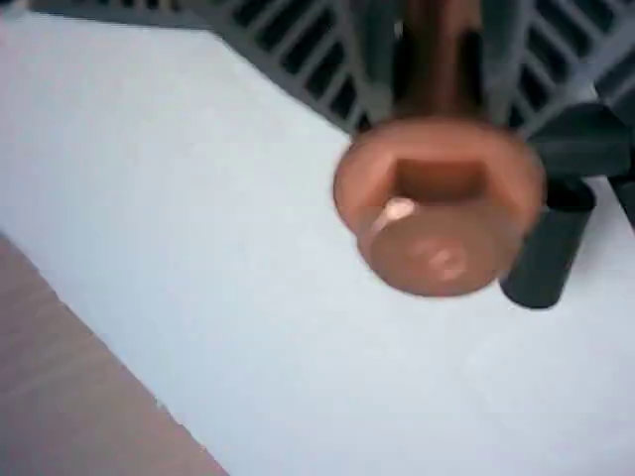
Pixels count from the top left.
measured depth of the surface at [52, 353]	18 cm
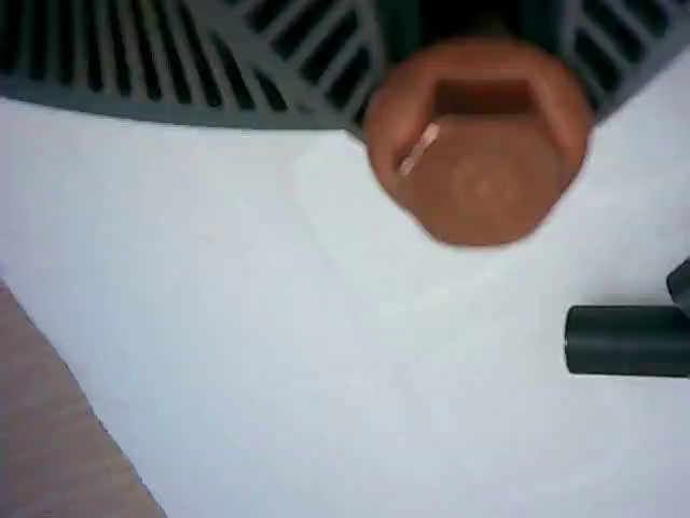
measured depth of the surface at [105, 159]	23 cm
